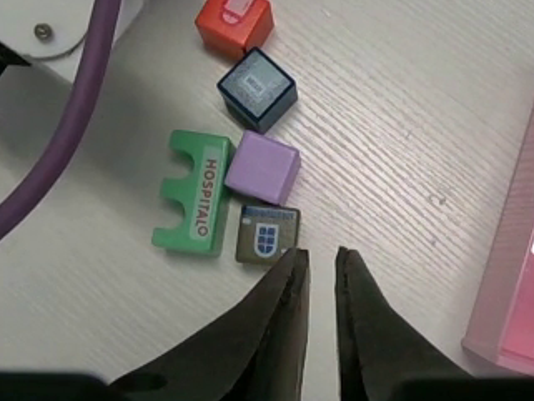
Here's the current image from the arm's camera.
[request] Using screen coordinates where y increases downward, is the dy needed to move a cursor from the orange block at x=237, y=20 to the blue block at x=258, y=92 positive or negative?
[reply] Positive.
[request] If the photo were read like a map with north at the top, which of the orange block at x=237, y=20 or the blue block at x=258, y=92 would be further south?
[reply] The blue block.
